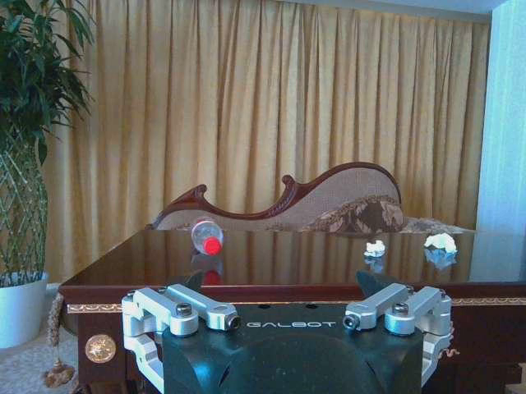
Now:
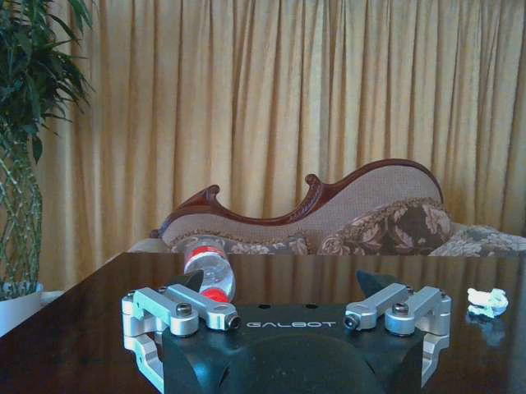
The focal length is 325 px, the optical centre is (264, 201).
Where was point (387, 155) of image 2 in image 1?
[356, 159]
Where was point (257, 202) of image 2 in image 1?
[240, 199]
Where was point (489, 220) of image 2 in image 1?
[445, 215]
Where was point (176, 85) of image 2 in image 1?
[166, 95]
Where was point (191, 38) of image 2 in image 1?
[180, 53]
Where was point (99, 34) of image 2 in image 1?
[96, 47]
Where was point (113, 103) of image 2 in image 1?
[109, 110]
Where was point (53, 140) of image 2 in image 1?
[55, 144]
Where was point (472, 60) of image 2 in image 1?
[429, 76]
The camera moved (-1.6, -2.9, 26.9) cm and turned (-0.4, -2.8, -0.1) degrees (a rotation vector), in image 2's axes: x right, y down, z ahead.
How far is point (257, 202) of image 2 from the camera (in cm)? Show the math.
In image 1: (240, 199)
Lens distortion: small
Without the rotation = (240, 199) rotated by (0.4, 2.8, 0.1) degrees = (256, 197)
Shift in y = 197 - 202 = -5 px, too small to triangulate
Depth: about 236.0 cm
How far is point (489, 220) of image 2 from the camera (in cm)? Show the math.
In image 1: (445, 215)
Lens distortion: small
Without the rotation = (445, 215) rotated by (0.4, 2.8, 0.1) degrees = (466, 213)
Shift in x = 466 - 489 = -23 px
Pixels from centre = 466 - 264 = 202 px
Depth = (focal length * move right - pixels from centre * move ahead) / shift = (325 * (-1.6) - 202 * 26.9) / (-23) = (-520 - 5433.8) / (-23) = -5953.8 / (-23) = 258.9 cm
